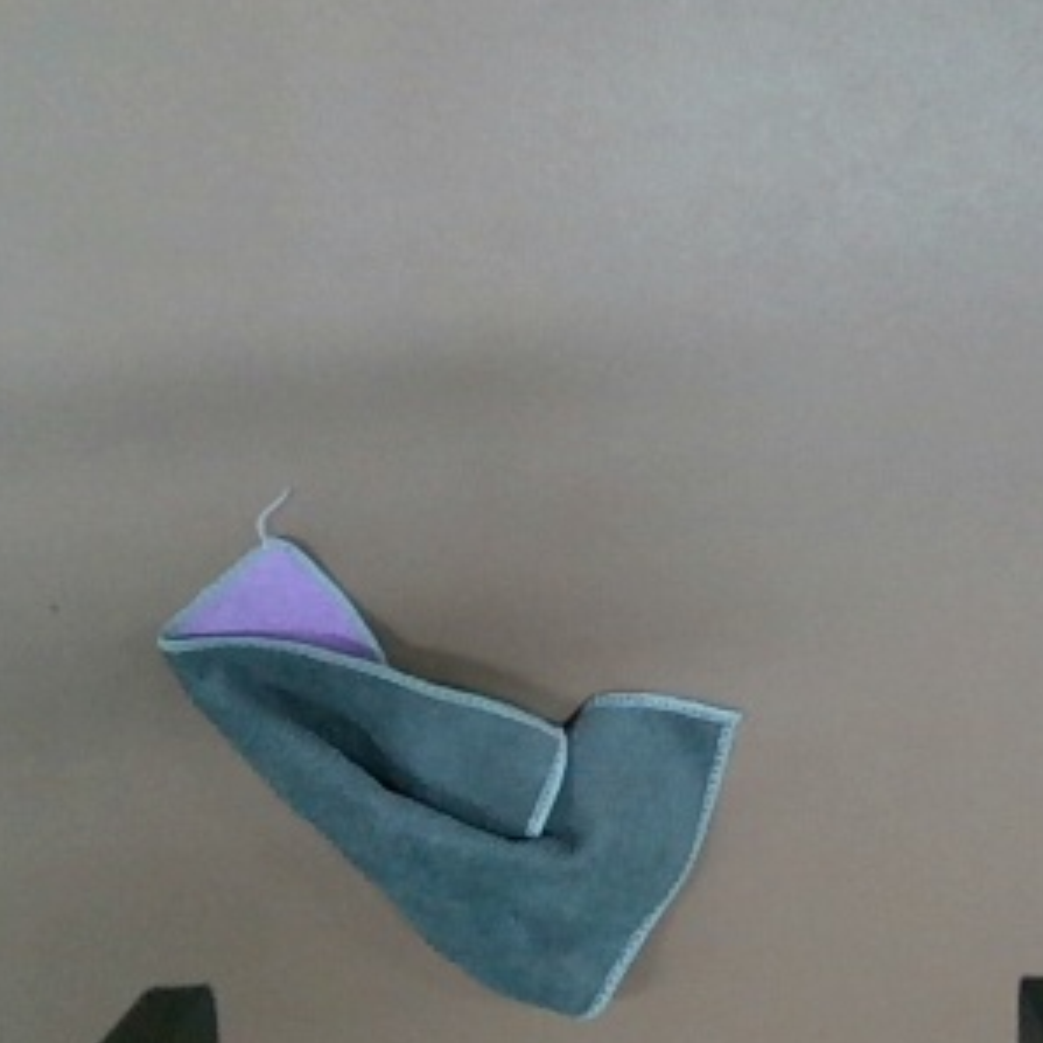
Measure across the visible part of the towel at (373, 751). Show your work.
True size ≈ 22.4 cm
Endpoints: (170, 666), (683, 881)
Size in the image = sqrt((683 - 170)^2 + (881 - 666)^2) = 556 px
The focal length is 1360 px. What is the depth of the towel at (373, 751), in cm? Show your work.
Depth = focal length * true size / size in the image = 1360 * 22.4 / 556 = 54.8 cm
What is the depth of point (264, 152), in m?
0.506
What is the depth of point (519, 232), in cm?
51.6
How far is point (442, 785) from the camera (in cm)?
53.7
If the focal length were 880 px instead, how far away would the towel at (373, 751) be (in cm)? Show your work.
Depth = focal length * true size / size in the image = 880 * 22.4 / 556 = 35.5 cm
